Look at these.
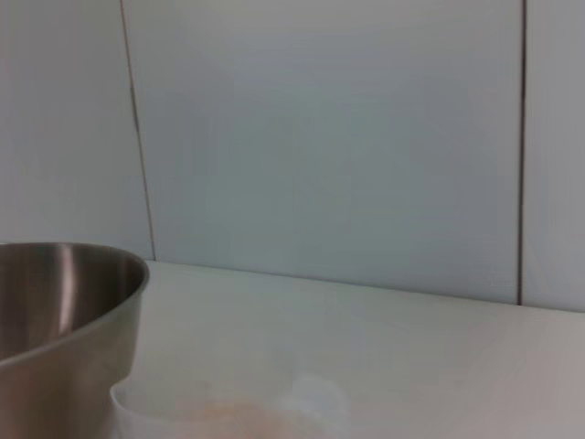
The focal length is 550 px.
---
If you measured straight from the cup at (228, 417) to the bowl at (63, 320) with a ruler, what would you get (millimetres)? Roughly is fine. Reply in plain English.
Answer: A string stretched from the cup at (228, 417) to the bowl at (63, 320) would measure 127 mm.
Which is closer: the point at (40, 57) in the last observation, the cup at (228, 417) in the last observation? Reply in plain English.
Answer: Between the point at (40, 57) in the last observation and the cup at (228, 417) in the last observation, the one closer to the camera is the cup at (228, 417) in the last observation.
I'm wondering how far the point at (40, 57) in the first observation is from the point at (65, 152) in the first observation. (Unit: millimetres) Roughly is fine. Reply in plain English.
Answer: From the point at (65, 152) in the first observation to the point at (40, 57) in the first observation it is 114 mm.
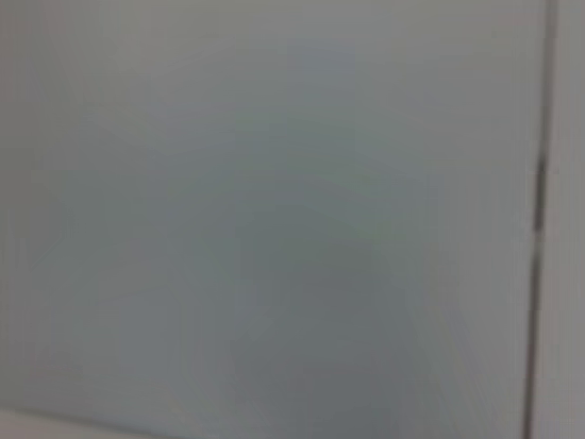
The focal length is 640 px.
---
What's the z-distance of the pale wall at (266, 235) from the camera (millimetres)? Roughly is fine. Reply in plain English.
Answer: The pale wall at (266, 235) is at a depth of 501 mm.
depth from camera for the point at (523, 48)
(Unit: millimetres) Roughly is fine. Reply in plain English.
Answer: The range from the camera to the point at (523, 48) is 436 mm.
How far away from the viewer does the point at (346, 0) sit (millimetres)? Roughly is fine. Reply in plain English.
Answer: In camera coordinates, the point at (346, 0) has a depth of 470 mm.
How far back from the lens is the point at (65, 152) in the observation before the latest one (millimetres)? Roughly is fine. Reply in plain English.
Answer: The camera depth at the point at (65, 152) in the observation before the latest one is 700 mm.
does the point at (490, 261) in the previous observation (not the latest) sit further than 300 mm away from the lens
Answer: Yes.
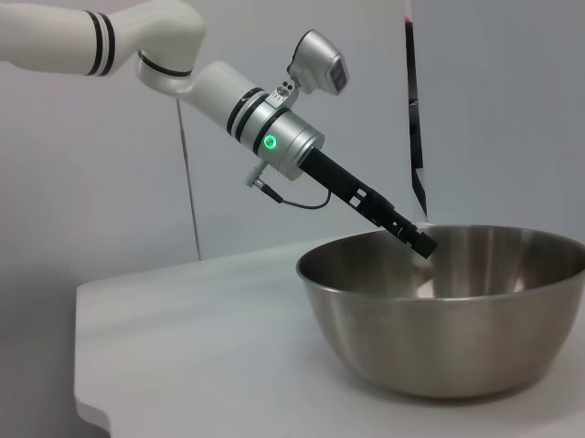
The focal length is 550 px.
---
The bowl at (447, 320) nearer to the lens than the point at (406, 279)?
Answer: Yes.
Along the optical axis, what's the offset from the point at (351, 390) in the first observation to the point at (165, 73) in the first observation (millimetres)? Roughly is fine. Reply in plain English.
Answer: Compared with the point at (351, 390) in the first observation, the point at (165, 73) in the first observation is farther from the lens by 224 mm.
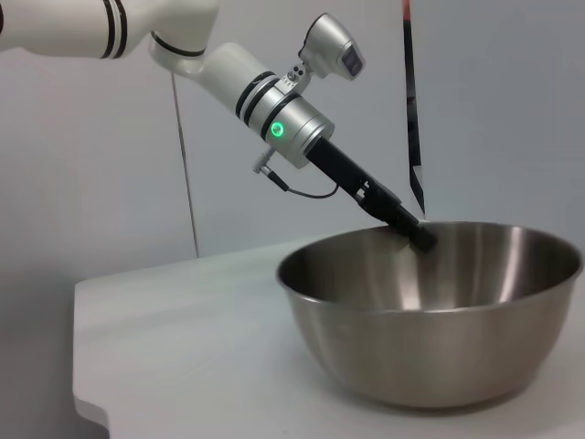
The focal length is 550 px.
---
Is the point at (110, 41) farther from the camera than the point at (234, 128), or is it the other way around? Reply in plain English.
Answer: Depth comparison of the point at (110, 41) and the point at (234, 128): the farther is the point at (234, 128).
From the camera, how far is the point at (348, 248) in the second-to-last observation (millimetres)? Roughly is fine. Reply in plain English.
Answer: The range from the camera to the point at (348, 248) in the second-to-last observation is 553 mm.
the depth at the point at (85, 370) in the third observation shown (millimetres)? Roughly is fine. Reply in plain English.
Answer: The camera sees the point at (85, 370) in the third observation shown at a depth of 518 mm.
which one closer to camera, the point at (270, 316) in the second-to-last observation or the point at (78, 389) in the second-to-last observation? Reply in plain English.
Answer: Of the point at (78, 389) in the second-to-last observation and the point at (270, 316) in the second-to-last observation, the one nearer the lens is the point at (78, 389) in the second-to-last observation.
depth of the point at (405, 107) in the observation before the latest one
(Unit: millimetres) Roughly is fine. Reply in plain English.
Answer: From the look of it, the point at (405, 107) in the observation before the latest one is 1016 mm from the camera.
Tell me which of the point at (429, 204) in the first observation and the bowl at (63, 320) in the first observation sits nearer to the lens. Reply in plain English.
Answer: In the comparison between the point at (429, 204) in the first observation and the bowl at (63, 320) in the first observation, the closer to the camera is the bowl at (63, 320) in the first observation.
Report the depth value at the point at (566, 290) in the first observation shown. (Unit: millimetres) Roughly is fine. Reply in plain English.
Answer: From where the picture was taken, the point at (566, 290) in the first observation shown is about 457 mm away.
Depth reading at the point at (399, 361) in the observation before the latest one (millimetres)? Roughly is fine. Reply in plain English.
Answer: The distance from the camera to the point at (399, 361) in the observation before the latest one is 392 mm.
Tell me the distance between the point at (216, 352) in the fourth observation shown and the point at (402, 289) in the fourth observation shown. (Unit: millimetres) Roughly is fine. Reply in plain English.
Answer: The segment joining the point at (216, 352) in the fourth observation shown and the point at (402, 289) in the fourth observation shown has a length of 189 mm.
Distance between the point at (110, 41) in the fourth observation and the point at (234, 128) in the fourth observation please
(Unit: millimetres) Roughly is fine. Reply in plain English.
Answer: The distance from the point at (110, 41) in the fourth observation to the point at (234, 128) in the fourth observation is 425 mm.
